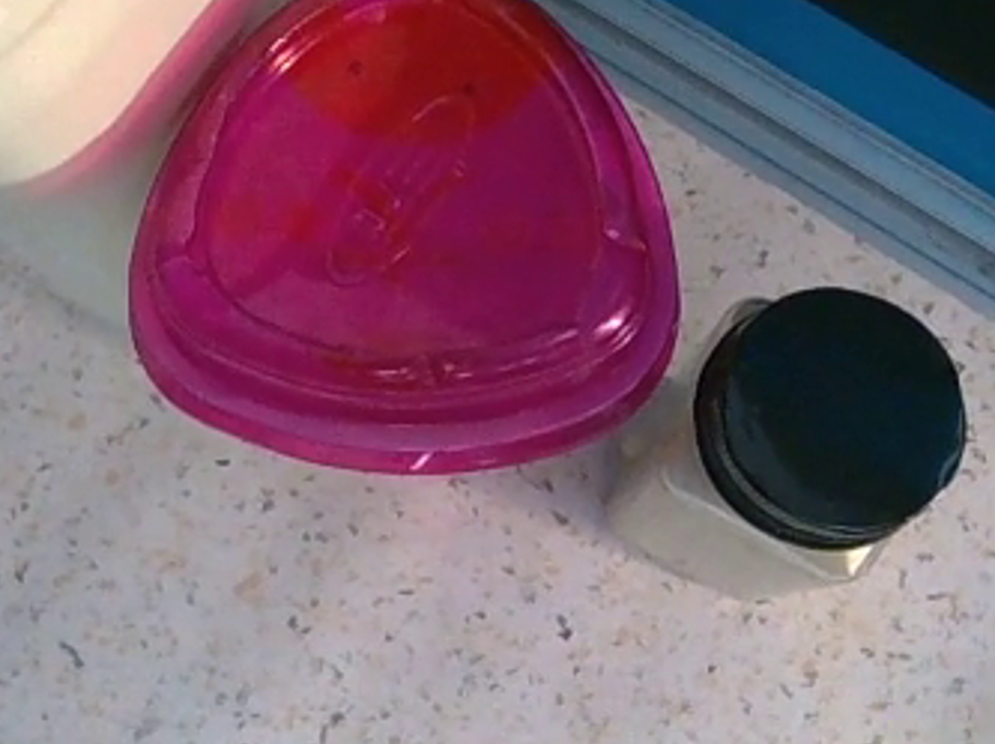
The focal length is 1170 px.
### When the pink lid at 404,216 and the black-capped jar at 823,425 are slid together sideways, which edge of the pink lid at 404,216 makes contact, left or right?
Right

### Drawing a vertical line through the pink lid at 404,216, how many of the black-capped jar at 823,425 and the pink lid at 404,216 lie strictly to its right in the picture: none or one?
One

